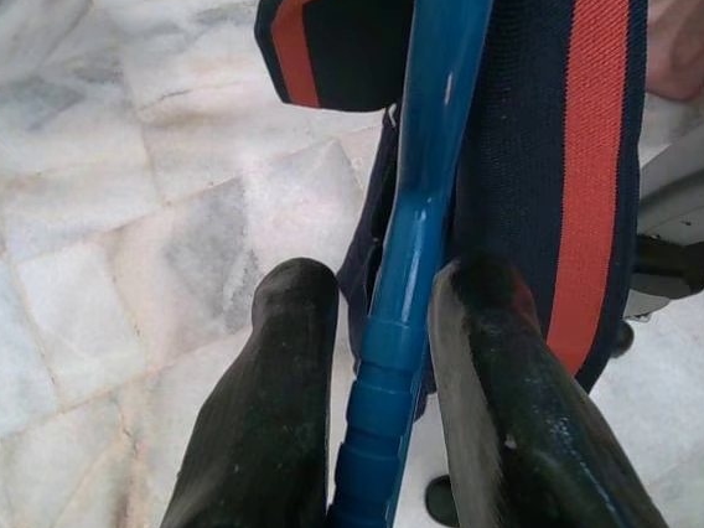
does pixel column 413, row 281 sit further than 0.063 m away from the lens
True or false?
true
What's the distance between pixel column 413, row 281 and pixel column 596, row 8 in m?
0.067 m
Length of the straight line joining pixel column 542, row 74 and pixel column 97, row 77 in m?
1.002 m
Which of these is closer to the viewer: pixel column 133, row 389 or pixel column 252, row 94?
pixel column 133, row 389
